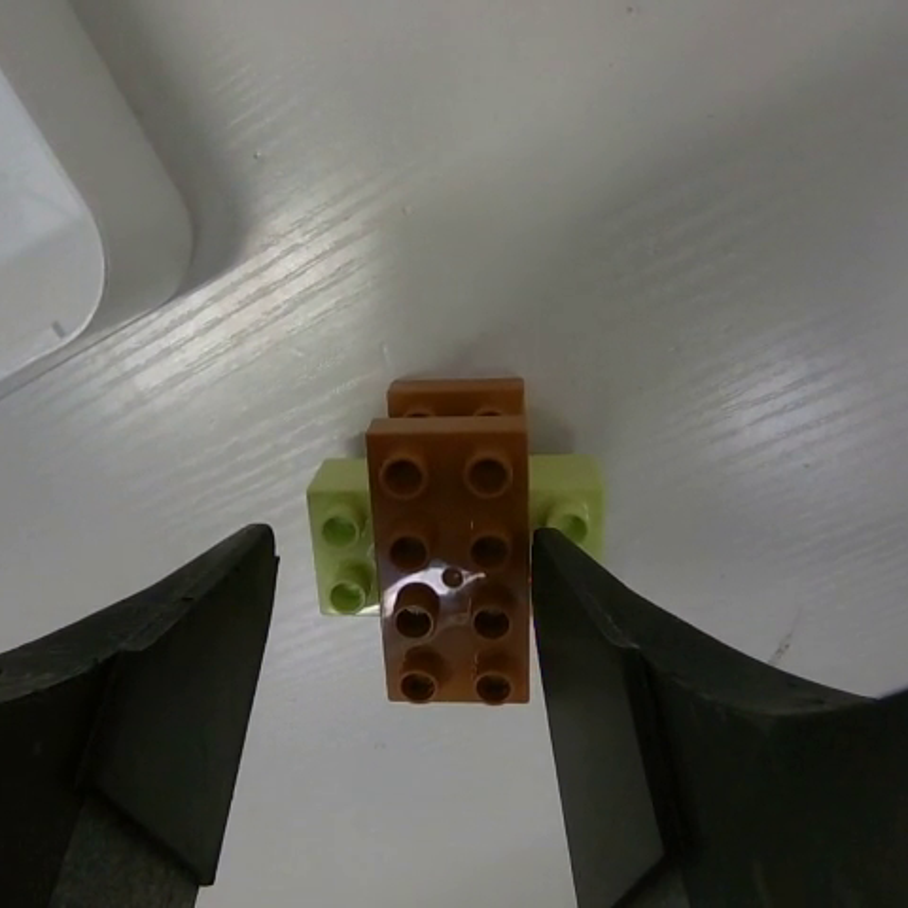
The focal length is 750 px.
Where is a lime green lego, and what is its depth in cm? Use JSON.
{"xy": [339, 492], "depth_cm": 15.8}
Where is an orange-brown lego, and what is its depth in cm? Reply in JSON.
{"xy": [447, 473], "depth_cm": 14.2}
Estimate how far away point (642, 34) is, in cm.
14.8
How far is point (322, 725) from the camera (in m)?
0.217
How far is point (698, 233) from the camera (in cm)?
16.0
